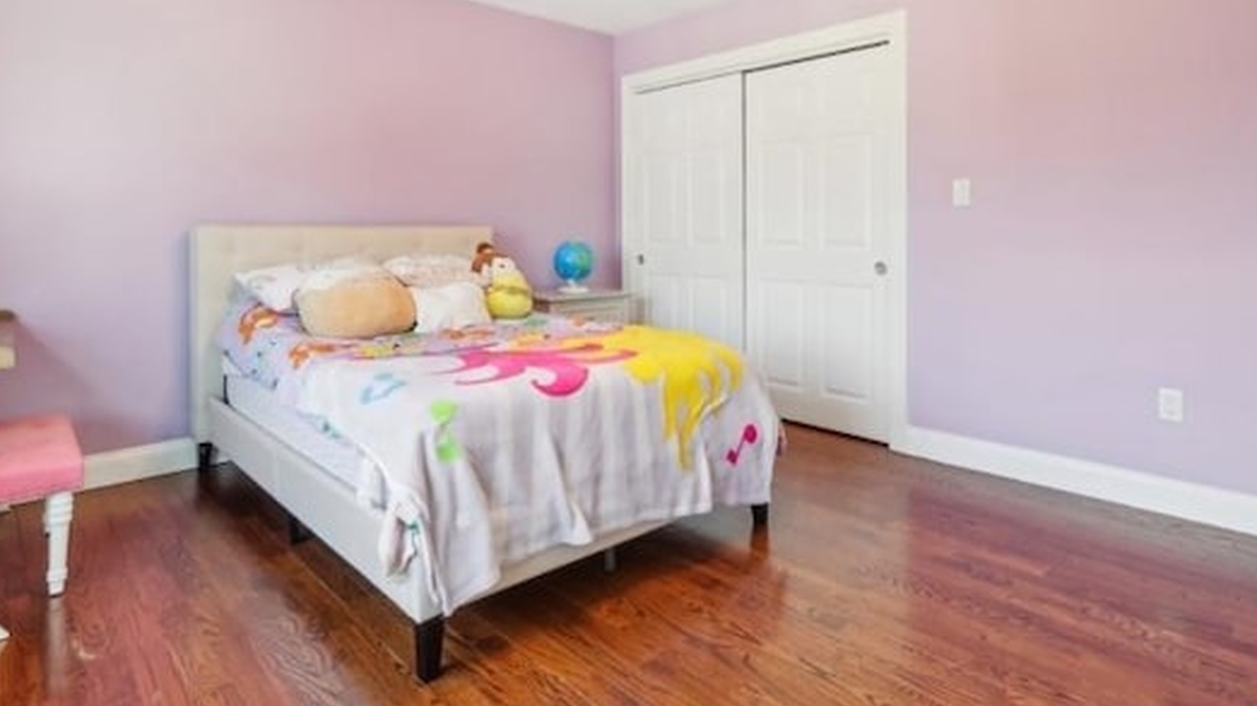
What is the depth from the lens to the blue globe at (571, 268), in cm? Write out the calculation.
Edge pixels: (573, 239), (573, 290)
True size across the view ~ 31.7 cm
Apparent size = 290 - 239 = 51 px
Focal length ~ 720 px
Depth = focal length * true size / apparent size = 720 * 31.7 / 51 = 447.5 cm
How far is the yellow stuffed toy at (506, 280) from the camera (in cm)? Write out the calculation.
Edge pixels: (487, 241), (516, 319)
True size across the view ~ 39.0 cm
Apparent size = sqrt((516 - 487)**2 + (319 - 241)**2) = 83 px
Depth = focal length * true size / apparent size = 720 * 39.0 / 83 = 338.3 cm
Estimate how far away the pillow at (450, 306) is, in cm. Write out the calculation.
Edge pixels: (415, 310), (485, 301)
True size across the view ~ 30.6 cm
Apparent size = sqrt((485 - 415)**2 + (310 - 301)**2) = 71 px
Depth = focal length * true size / apparent size = 720 * 30.6 / 71 = 310.3 cm
